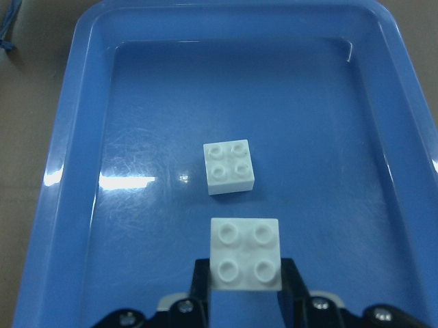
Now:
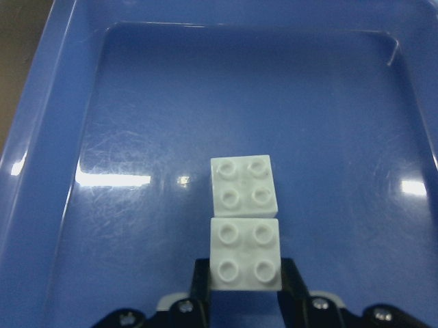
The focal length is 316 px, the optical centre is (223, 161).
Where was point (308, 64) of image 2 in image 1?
[279, 67]
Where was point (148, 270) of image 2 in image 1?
[161, 229]
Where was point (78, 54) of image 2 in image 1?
[96, 69]
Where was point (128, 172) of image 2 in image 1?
[141, 159]
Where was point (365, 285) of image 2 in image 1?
[322, 232]
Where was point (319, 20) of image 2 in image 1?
[288, 30]
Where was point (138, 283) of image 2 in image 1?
[154, 239]
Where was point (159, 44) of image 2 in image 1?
[158, 57]
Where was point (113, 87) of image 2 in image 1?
[125, 94]
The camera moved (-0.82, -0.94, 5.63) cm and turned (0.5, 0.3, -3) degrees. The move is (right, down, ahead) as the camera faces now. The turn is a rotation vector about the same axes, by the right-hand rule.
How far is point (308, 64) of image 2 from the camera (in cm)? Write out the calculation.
Same point in image 1: (279, 67)
Lens distortion: small
With the camera's turn undone = (279, 67) rotated by (-0.5, -0.3, 3) degrees = (282, 73)
Disparity in x = 282 - 308 = -26 px
Pixels from centre = 282 - 223 = 59 px
Depth = (focal length · move right - pixels from centre · move ahead) / disparity = (316 · (-0.82) - 59 · 5.63) / (-26) = (-259.12 - 332.17) / (-26) = -591.29 / (-26) = 22.7 cm
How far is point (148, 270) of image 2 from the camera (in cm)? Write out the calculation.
Same point in image 1: (161, 229)
Lens distortion: small
With the camera's turn undone = (161, 229) rotated by (-0.5, -0.3, 3) degrees = (156, 229)
Disparity in y = 229 - 270 = -41 px
Pixels from centre = 229 - 161 = 68 px
Depth = (focal length · move down - pixels from centre · move ahead) / disparity = (316 · (-0.94) - 68 · 5.63) / (-41) = (-297.04 - 382.84) / (-41) = -679.88 / (-41) = 16.6 cm
